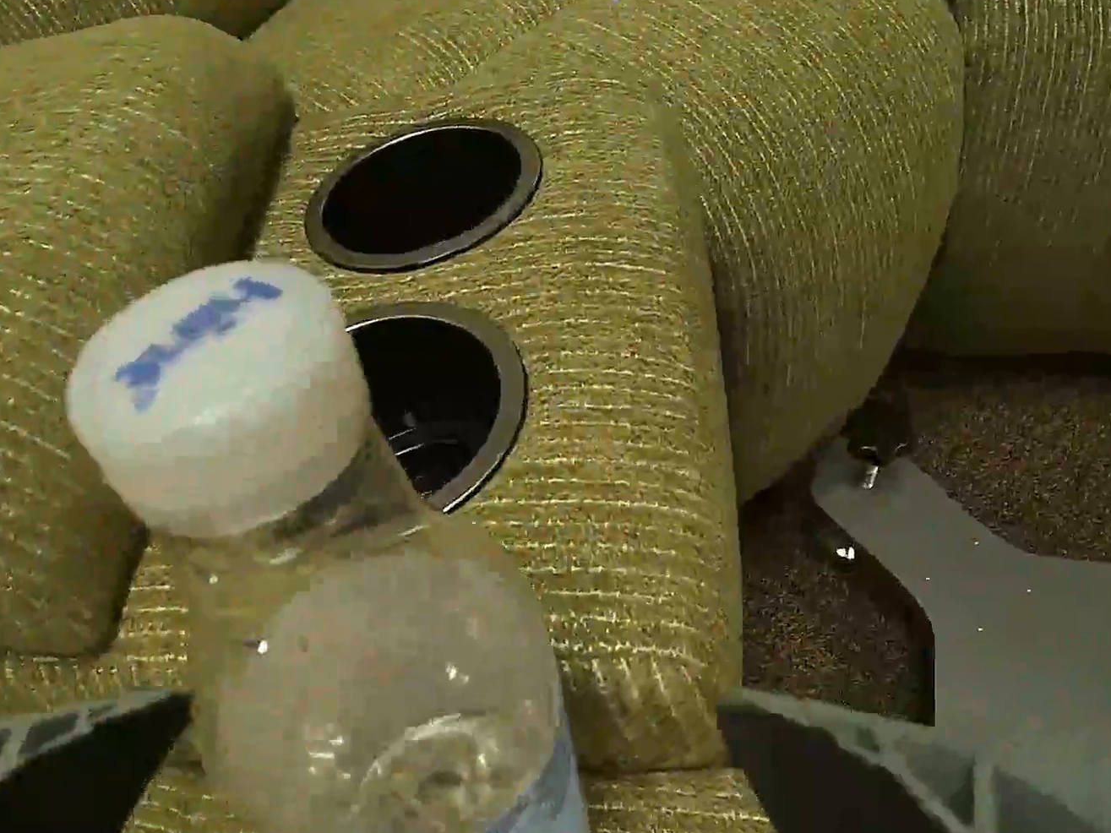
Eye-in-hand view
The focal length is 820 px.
Does the white cap @ (222,393) fit in 2 cm of space side to side? -> no
What distance is the white cap @ (222,393) from the camera at? -> ~8.8 cm
